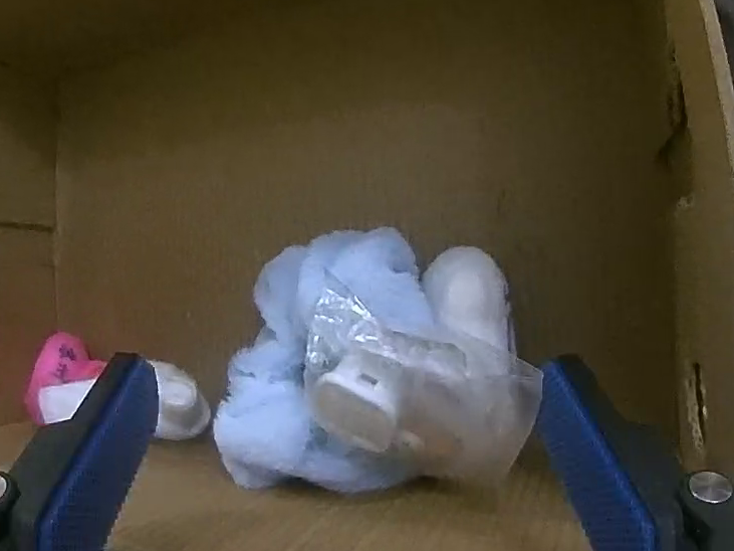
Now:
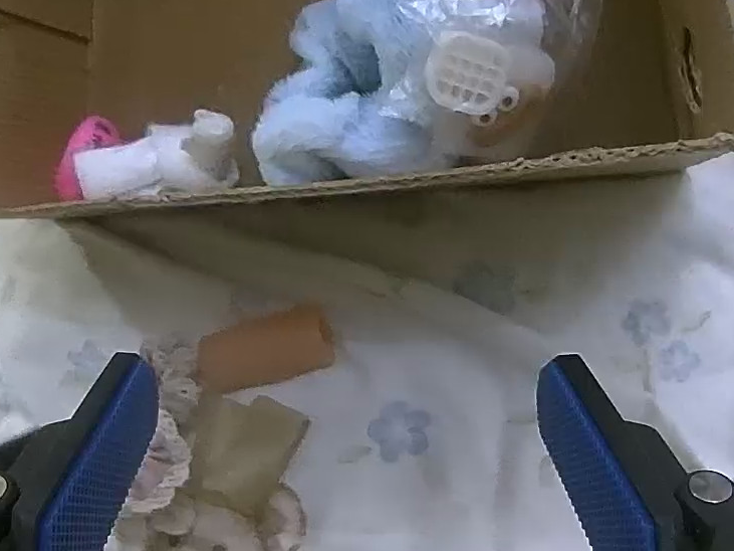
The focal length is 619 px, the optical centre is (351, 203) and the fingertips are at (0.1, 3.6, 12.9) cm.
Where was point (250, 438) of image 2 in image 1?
out of view
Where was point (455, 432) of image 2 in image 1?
out of view
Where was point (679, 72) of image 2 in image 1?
[686, 384]
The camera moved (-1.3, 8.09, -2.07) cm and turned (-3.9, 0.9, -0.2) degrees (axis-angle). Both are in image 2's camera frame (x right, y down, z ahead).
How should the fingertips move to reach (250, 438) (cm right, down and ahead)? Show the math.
Same point in image 1: out of view, so can't triangulate
Depth by eye ≈ 21.3 cm
Right of the camera ≈ -3.7 cm
Down from the camera ≈ 8.6 cm
From the fingertips = (right, down, depth) − fingertips = (-3.7, 8.6, 21.3) − (0.1, 3.6, 12.9) = (-3.8, 5.0, 8.4) cm
Is that point where the fingertips would close? no
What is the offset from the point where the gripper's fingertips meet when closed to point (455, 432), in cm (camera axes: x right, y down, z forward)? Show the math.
Same point in image 1: out of view, so can't triangulate
Depth by eye ≈ 19.5 cm
Right of the camera ≈ 3.5 cm
Down from the camera ≈ 7.7 cm
From the fingertips = (right, down, depth) − fingertips = (3.5, 7.7, 19.5) − (0.1, 3.6, 12.9) = (3.4, 4.1, 6.6) cm
Is that point where the fingertips would close? no
